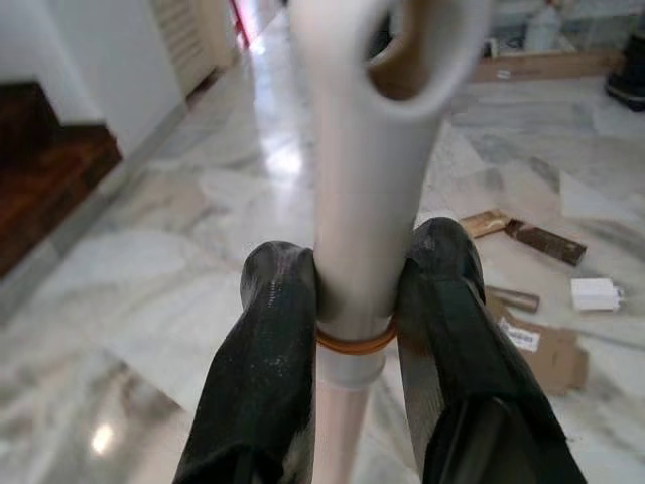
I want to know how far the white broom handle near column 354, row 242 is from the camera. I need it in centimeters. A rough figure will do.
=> The camera is 8 cm from the white broom handle near column 354, row 242.
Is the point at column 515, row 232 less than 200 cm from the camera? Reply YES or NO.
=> YES
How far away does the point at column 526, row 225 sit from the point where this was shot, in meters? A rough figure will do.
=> Maybe 1.14 m.
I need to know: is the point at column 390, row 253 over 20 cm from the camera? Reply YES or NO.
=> NO
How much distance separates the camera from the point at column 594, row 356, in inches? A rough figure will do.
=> Roughly 34 in.
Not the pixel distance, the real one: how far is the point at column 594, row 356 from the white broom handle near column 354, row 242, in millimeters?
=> roughly 1001 mm
